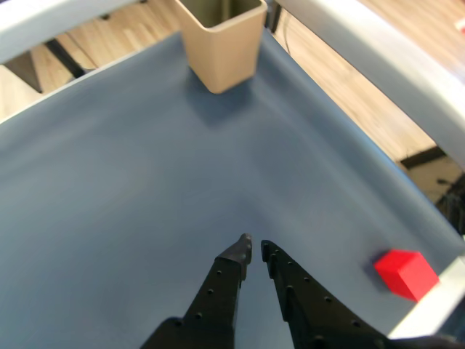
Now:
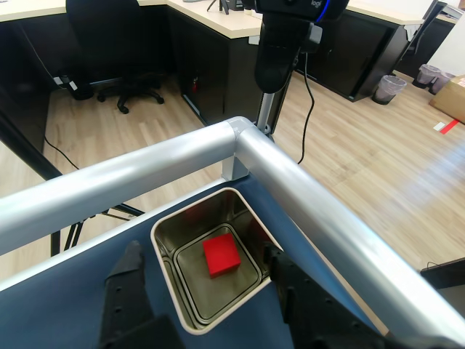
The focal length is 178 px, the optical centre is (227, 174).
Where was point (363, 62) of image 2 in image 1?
out of view
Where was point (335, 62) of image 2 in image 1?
out of view
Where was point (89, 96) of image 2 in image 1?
out of view
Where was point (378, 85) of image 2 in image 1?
out of view
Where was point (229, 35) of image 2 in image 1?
out of view
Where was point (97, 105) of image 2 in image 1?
out of view
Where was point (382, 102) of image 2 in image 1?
out of view
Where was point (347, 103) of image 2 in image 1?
out of view
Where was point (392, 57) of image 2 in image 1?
out of view
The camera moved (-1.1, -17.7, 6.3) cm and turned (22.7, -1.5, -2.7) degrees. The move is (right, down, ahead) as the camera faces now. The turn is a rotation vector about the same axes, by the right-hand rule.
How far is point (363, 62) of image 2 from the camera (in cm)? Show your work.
In image 1: out of view, so can't triangulate
Depth by eye ≈ 148.9 cm
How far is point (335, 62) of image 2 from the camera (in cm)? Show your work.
In image 1: out of view, so can't triangulate
Depth by eye ≈ 168.5 cm
